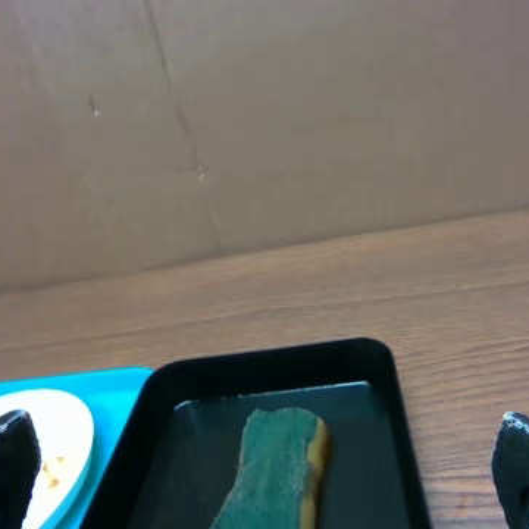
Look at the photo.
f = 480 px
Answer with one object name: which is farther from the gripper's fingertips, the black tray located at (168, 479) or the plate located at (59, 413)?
the plate

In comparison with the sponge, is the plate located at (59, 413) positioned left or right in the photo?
left

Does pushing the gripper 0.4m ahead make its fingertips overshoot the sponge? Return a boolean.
true

